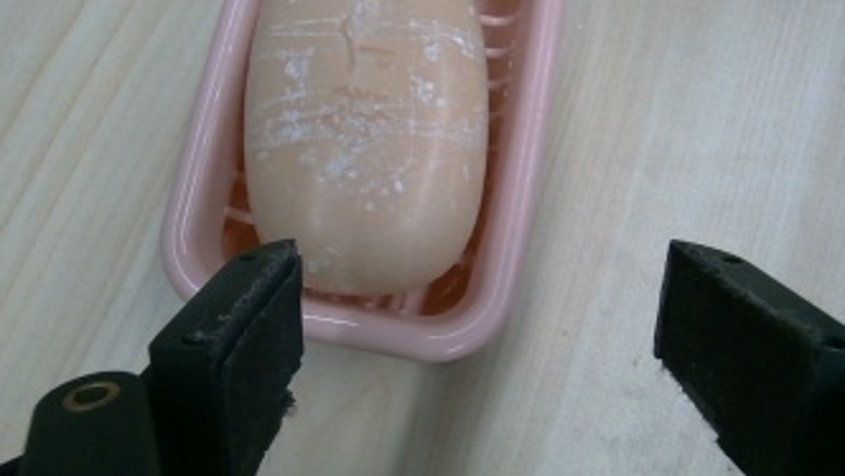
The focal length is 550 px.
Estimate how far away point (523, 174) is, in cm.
13.3
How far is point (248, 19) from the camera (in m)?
0.15
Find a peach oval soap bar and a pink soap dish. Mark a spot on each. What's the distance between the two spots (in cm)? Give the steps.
Peach oval soap bar: pixel (367, 95), depth ≈ 12.2 cm
Pink soap dish: pixel (433, 324), depth ≈ 12.7 cm
Difference across the image ≈ 5.3 cm
Depth difference = 12.7 - 12.2 = 0.5 cm
Straight-line distance = √(difference across the image² + depth difference²) = √(5.3² + 0.5²) = 5.3 cm
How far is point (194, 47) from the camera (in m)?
0.17
